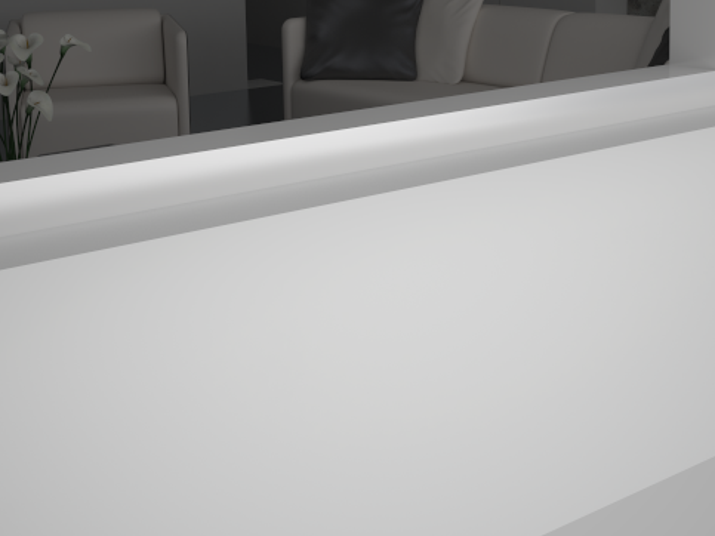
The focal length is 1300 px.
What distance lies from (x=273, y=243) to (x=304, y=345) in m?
0.19

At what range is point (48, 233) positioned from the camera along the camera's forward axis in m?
1.48

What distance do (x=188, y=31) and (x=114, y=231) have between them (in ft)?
22.0

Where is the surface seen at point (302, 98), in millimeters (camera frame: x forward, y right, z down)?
(5975, -254, -777)

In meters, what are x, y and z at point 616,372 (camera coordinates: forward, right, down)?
(2.67, 0.52, 0.21)

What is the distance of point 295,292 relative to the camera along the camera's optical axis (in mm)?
2128

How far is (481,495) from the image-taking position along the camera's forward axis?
8.18ft

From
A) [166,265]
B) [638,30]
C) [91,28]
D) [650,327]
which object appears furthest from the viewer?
[91,28]

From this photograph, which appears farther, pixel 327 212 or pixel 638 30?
pixel 638 30

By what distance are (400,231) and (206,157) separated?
0.69 m

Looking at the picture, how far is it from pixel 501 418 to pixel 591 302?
30 cm

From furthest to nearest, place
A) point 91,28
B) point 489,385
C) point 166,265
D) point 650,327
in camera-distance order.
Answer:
1. point 91,28
2. point 650,327
3. point 489,385
4. point 166,265

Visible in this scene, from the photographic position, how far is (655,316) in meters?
2.71

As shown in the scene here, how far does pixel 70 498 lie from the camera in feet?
6.44

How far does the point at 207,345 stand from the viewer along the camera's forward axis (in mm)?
2048

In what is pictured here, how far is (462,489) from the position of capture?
246 centimetres

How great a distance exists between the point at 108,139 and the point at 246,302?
3.64 metres

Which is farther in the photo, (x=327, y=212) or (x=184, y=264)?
(x=327, y=212)

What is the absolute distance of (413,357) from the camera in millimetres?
2317

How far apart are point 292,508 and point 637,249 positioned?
893mm

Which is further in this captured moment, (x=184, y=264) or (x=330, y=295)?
(x=330, y=295)

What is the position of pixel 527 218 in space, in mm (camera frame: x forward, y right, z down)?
(2421, 316, -91)

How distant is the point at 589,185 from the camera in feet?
8.23
